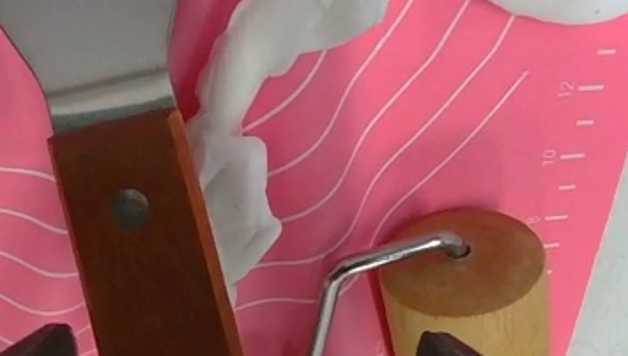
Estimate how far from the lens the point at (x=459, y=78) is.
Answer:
18.7cm
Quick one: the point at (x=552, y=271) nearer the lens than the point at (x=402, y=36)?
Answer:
No
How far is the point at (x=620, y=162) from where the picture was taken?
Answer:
21.1cm
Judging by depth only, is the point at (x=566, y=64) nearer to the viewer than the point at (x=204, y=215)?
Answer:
No
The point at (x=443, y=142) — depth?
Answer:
19.6cm
